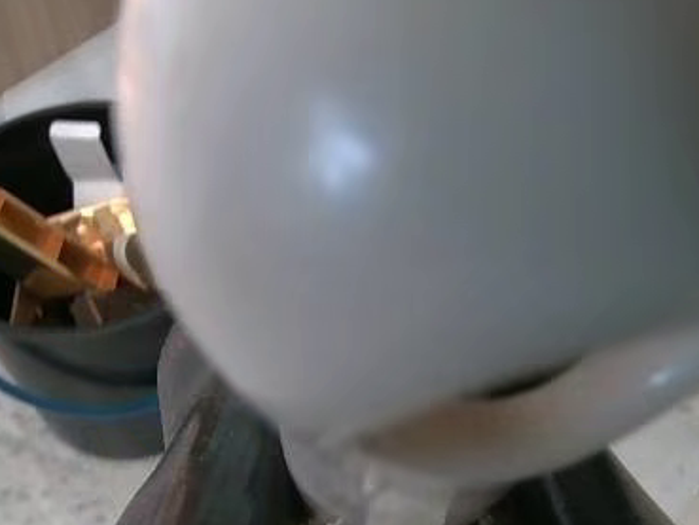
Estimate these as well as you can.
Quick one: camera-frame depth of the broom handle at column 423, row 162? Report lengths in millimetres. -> It's about 60 mm away.
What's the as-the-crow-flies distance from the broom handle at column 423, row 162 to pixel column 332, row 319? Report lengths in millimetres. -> That's roughly 15 mm.
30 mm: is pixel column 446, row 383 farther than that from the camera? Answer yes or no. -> yes
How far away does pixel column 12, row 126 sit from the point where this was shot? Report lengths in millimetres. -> It's roughly 763 mm from the lens.
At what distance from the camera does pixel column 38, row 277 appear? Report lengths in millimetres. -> About 710 mm from the camera.
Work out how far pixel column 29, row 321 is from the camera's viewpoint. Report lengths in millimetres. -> I'd say 723 mm.
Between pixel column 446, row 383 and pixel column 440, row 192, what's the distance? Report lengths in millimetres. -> My estimate is 17 mm.
